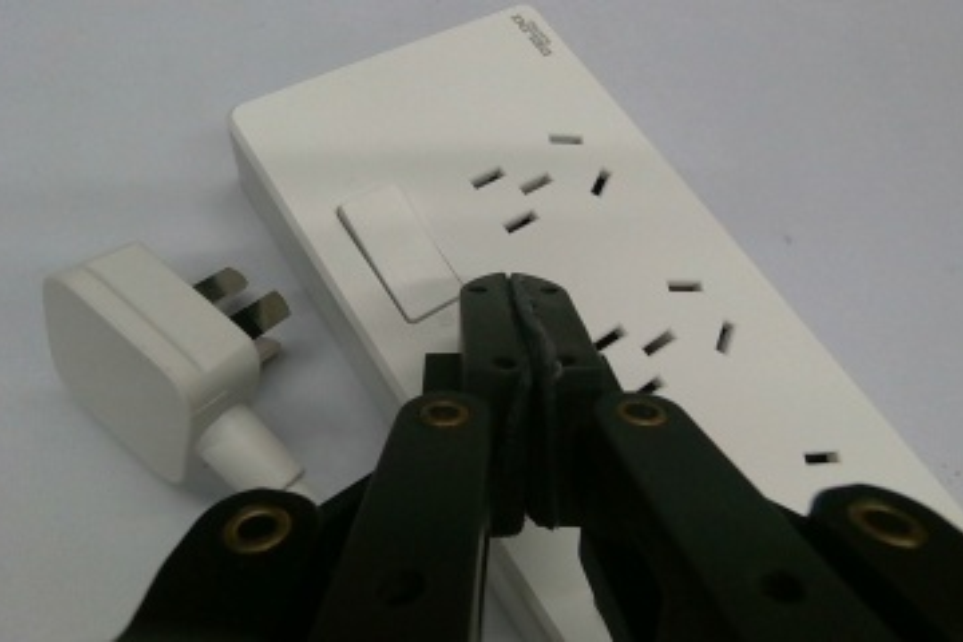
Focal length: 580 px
The rocker switch width (cm)?
=> 1.3
Roughly how long would you say the rocker switch is (cm)?
=> 2.9
The white plug or the rocker switch, which one's closer?
=> white plug
